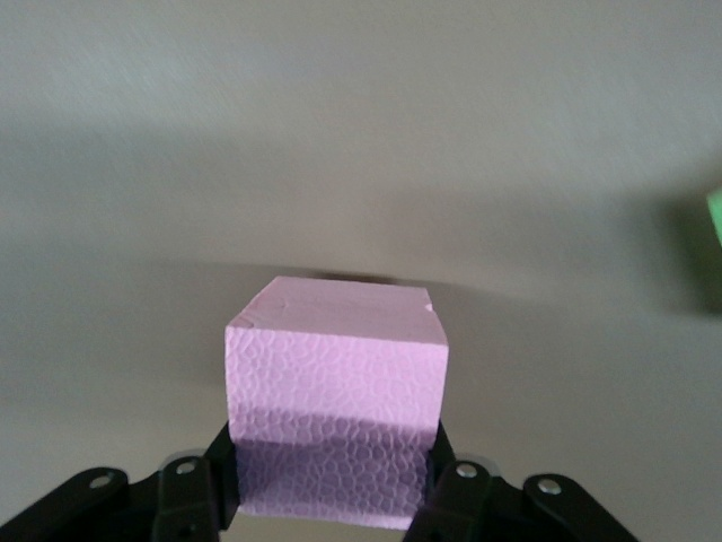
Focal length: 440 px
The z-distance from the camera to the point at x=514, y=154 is 17.8 centimeters.
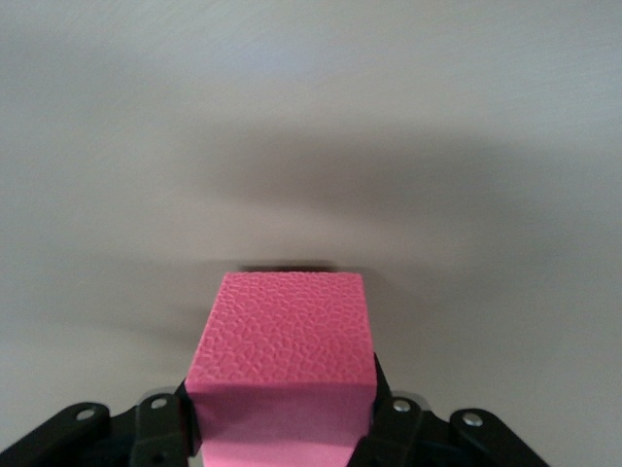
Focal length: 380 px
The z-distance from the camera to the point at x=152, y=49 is 14.3 centimeters.
